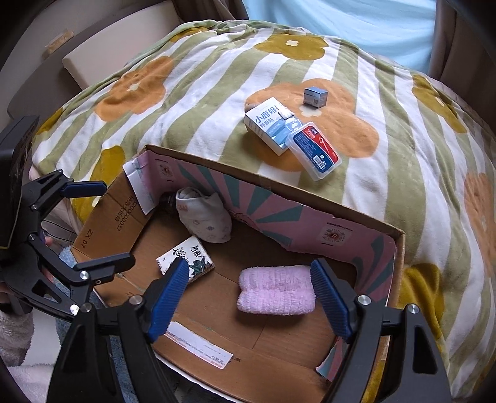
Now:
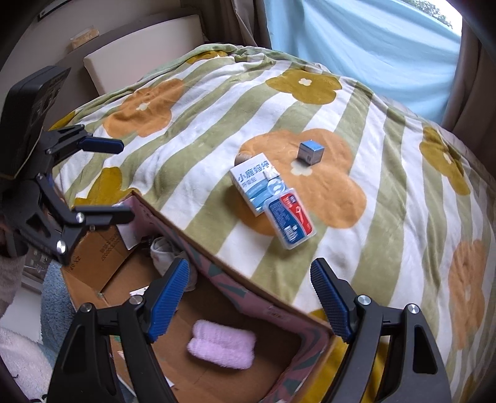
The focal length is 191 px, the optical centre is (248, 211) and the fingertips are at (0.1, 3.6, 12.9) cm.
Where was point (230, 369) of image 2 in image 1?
[294, 317]
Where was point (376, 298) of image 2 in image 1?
[412, 217]
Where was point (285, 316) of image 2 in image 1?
[343, 234]
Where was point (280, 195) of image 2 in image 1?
[301, 129]
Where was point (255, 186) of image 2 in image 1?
[273, 126]
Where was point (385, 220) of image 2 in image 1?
[399, 148]
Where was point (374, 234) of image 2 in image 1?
[393, 160]
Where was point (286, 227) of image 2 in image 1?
[314, 156]
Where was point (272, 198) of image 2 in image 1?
[294, 132]
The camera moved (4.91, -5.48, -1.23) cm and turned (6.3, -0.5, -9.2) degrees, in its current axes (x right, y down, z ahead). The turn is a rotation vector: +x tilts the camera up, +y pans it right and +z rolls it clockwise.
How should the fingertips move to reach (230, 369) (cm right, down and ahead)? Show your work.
Match in image 1: (294, 317)
Lens distortion: too large to triangulate
Estimated depth ≈ 18.2 cm
Right of the camera ≈ -2.3 cm
Down from the camera ≈ 20.3 cm
Offset = (right, down, depth) - fingertips = (-2.3, 20.3, 18.2) - (0.1, 3.6, 12.9) = (-2.4, 16.7, 5.3) cm
If I closed now, would that point be between the fingertips? no
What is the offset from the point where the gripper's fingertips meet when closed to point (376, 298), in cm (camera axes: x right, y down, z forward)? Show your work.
Match in image 1: (412, 217)
Lens distortion: too large to triangulate
Estimated depth ≈ 19.9 cm
Right of the camera ≈ 17.6 cm
Down from the camera ≈ 12.0 cm
Offset = (right, down, depth) - fingertips = (17.6, 12.0, 19.9) - (0.1, 3.6, 12.9) = (17.5, 8.4, 7.0) cm
If I closed now, would that point be between the fingertips? no
